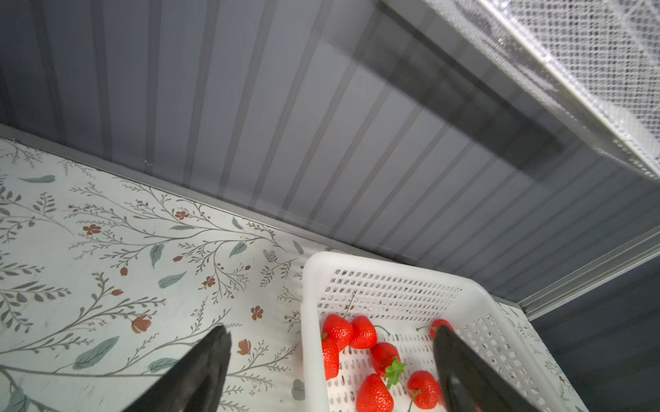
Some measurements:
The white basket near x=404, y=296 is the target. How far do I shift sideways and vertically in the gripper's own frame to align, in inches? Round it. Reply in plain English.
You'd move 4 inches right and 7 inches down.
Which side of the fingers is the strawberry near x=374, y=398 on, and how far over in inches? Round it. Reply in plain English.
About 2 inches right, I think.
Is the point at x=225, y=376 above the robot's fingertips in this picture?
No.
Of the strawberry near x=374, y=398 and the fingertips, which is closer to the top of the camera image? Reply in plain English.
The fingertips are closer to the top edge than the strawberry near x=374, y=398.
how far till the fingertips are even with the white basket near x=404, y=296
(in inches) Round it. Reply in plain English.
About 8 inches along the axis.
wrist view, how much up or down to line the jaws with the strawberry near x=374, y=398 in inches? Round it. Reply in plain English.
Around 8 inches down, I think.
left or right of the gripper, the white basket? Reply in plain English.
The answer is right.
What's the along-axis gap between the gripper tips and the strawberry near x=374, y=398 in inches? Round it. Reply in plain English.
3 inches.
